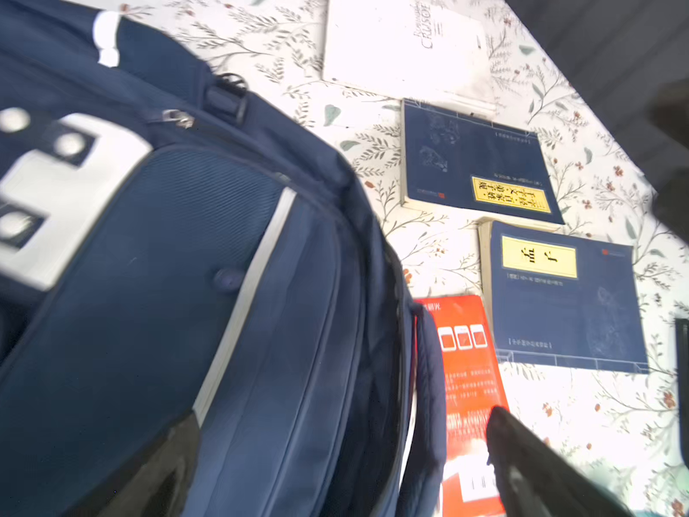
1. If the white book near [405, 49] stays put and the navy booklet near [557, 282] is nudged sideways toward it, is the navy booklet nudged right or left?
left
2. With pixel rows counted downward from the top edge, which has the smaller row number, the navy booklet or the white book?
the white book
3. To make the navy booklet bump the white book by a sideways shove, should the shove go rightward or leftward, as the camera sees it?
leftward
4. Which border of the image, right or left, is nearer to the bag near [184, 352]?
left
